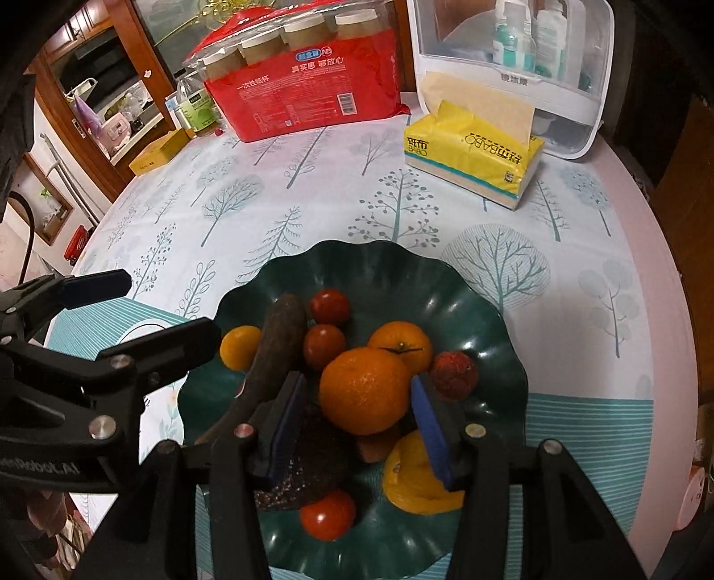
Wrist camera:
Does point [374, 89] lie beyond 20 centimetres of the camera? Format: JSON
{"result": true}

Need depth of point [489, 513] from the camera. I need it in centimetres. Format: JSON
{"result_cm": 4.4}

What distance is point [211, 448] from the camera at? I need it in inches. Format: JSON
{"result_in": 2.6}

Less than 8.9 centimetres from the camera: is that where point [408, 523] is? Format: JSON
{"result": false}

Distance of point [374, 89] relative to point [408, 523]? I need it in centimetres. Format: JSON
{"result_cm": 46.6}

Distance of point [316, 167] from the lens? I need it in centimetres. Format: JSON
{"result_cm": 30.2}

